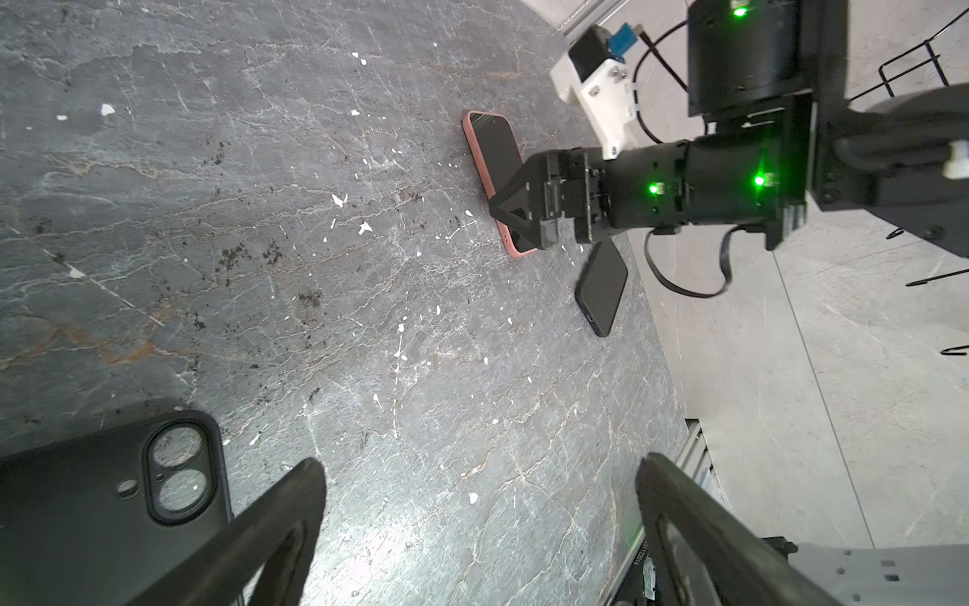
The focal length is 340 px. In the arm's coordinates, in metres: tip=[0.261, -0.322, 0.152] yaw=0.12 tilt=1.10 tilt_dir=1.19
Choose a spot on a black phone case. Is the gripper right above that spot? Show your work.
Black phone case: at (89, 546)
Spot straight below the gripper: (313, 469)
Offset right in the picture ≈ -0.077 m
Offset up in the picture ≈ -0.023 m
Picture right, in the arm's axes = (cos(yaw), sin(yaw)) = (cos(0.12), sin(0.12)) = (0.993, 0.120)
Picture up, in the arm's axes = (-sin(yaw), cos(yaw)) = (-0.120, 0.993)
Move = offset right × picture right + offset up × picture up = -0.077 × (0.993, 0.120) + (-0.023) × (-0.120, 0.993) = (-0.074, -0.032) m
New position = tip + move = (0.261, -0.322) + (-0.074, -0.032) = (0.187, -0.354) m
Distance to move = √((-0.074)² + (-0.032)²) = 0.081 m
Lined up (within 0.02 m)? 0.081 ≥ 0.02, so no
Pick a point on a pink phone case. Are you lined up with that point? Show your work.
Pink phone case: at (516, 253)
Spot straight below the gripper: (313, 469)
Offset right in the picture ≈ 0.162 m
Offset up in the picture ≈ 0.186 m
Picture right, in the arm's axes = (cos(yaw), sin(yaw)) = (cos(0.12), sin(0.12)) = (0.993, 0.120)
Picture up, in the arm's axes = (-sin(yaw), cos(yaw)) = (-0.120, 0.993)
Move = offset right × picture right + offset up × picture up = 0.162 × (0.993, 0.120) + 0.186 × (-0.120, 0.993) = (0.139, 0.204) m
New position = tip + move = (0.261, -0.322) + (0.139, 0.204) = (0.400, -0.118) m
Distance to move = √(0.139² + 0.204²) = 0.247 m
Lined up (within 0.02 m)? 0.247 ≥ 0.02, so no
